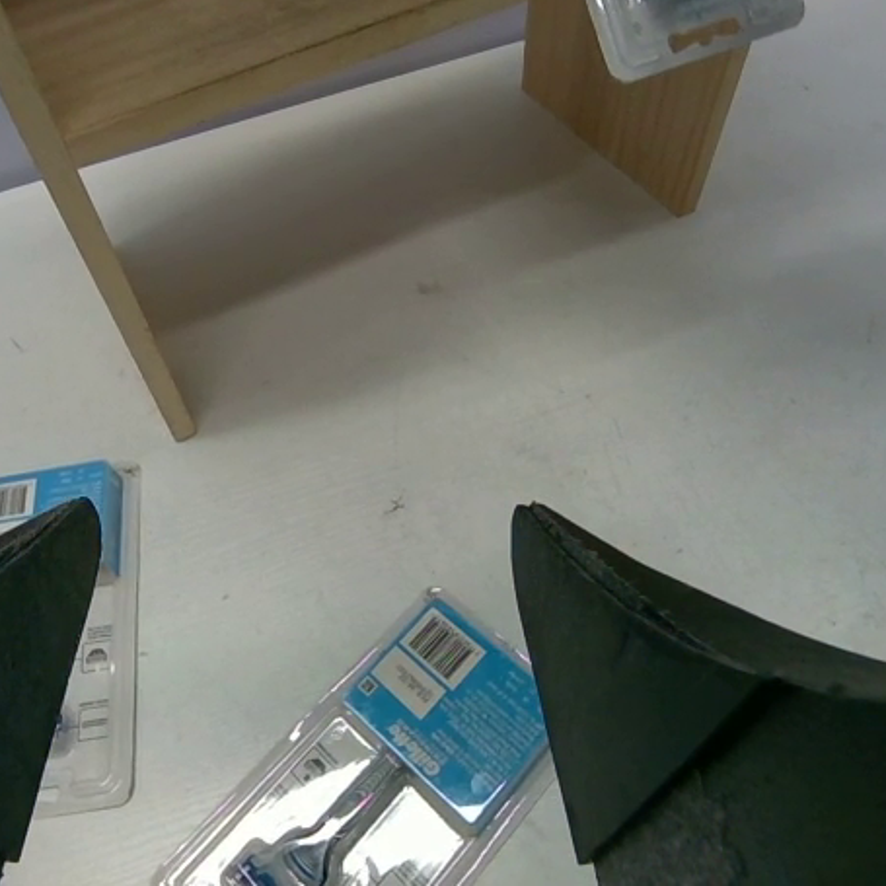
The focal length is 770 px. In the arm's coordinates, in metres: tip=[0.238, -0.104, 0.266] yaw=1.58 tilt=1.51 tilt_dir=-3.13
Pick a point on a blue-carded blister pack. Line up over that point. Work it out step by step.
Blue-carded blister pack: at (417, 768)
Where the gripper would land: (385, 784)
Offset right in the picture ~ 0.015 m
Offset up in the picture ~ 0.003 m
Picture right, in the arm's axes = (cos(yaw), sin(yaw)) = (cos(1.58), sin(1.58)) = (-0.009, 1.000)
Picture up, in the arm's axes = (-sin(yaw), cos(yaw)) = (-1.000, -0.009)
Move = offset right * picture right + offset up * picture up = 0.015 * (-0.009, 1.000) + 0.003 * (-1.000, -0.009) = (-0.003, 0.015) m
Target = tip + move = (0.238, -0.104) + (-0.003, 0.015) = (0.235, -0.089) m
Length of the move = sqrt((-0.003)**2 + 0.015**2) = 0.015 m
Already lined up (within 0.02 m)? 0.015 < 0.02, so yes
